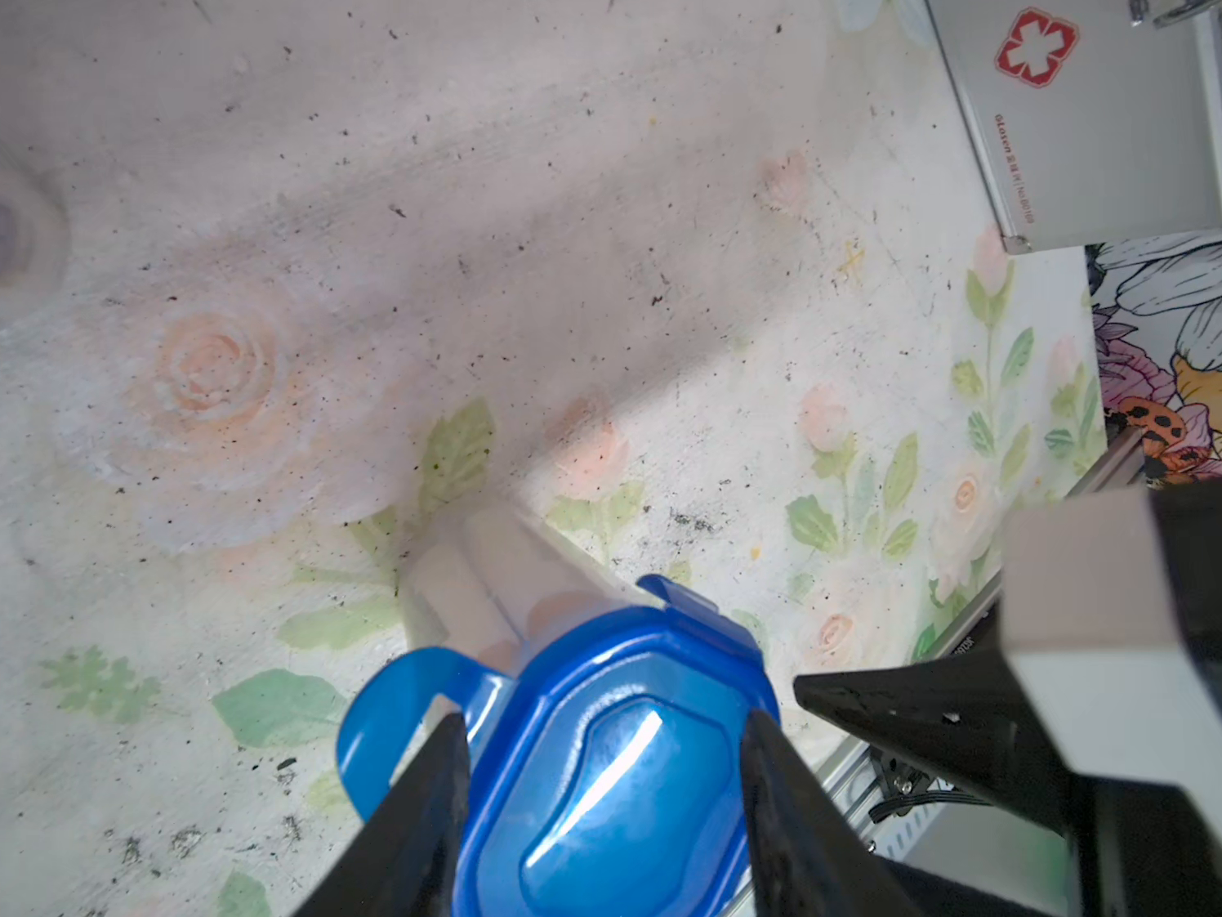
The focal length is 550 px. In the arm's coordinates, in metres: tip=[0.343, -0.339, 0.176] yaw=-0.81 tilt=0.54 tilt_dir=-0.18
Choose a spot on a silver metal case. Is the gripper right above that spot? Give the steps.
Silver metal case: pixel (1099, 104)
Spot straight below the gripper: (568, 682)
Gap right in the image: about 0.353 m
Gap up in the image: about 0.188 m
Image right, in the arm's axes = (cos(yaw), sin(yaw)) = (cos(-0.81), sin(-0.81)) = (0.689, -0.724)
Image up, in the arm's axes = (-sin(yaw), cos(yaw)) = (0.724, 0.689)
Move = gap right * image right + gap up * image up = 0.353 * (0.689, -0.724) + 0.188 * (0.724, 0.689) = (0.379, -0.126) m
Goal = tip + move = (0.343, -0.339) + (0.379, -0.126) = (0.722, -0.465) m
Length of the move = sqrt(0.379^2 + (-0.126)^2) = 0.399 m
Lined up (within 0.02 m)? 0.399 >= 0.02, so no
